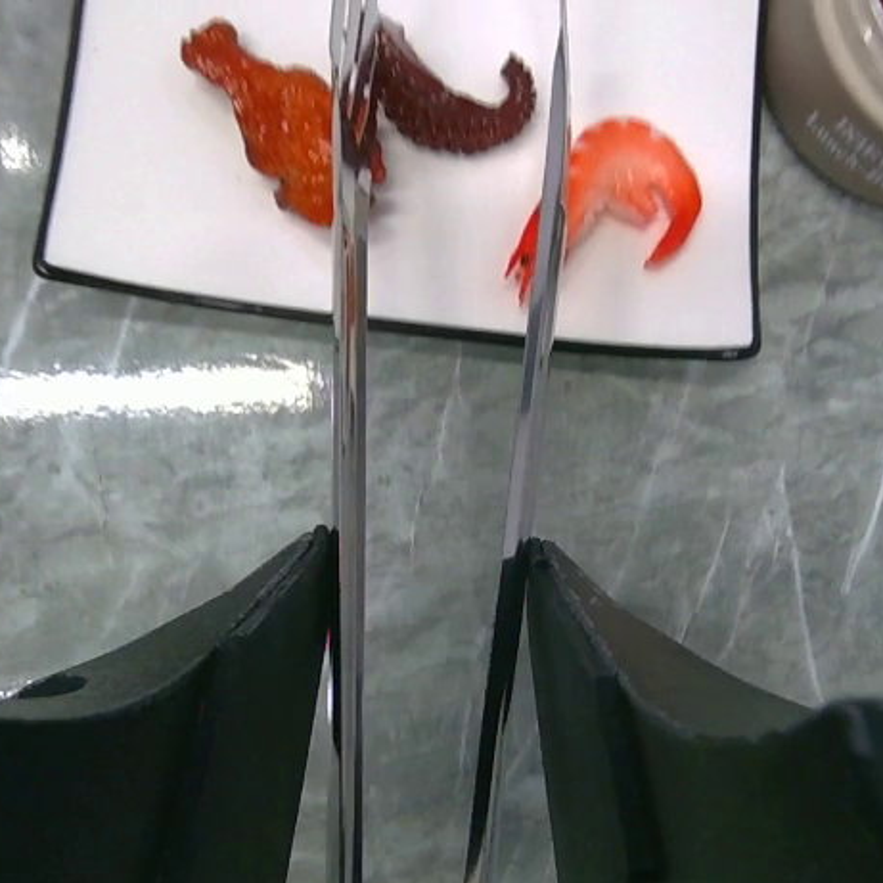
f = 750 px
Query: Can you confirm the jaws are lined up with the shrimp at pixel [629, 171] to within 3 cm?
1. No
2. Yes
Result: 1. No
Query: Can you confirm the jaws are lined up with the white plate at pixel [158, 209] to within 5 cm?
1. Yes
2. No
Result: 2. No
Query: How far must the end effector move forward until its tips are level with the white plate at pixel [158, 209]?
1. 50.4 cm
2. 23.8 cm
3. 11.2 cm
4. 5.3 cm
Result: 3. 11.2 cm
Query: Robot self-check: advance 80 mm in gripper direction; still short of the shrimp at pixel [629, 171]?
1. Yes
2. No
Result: 1. Yes
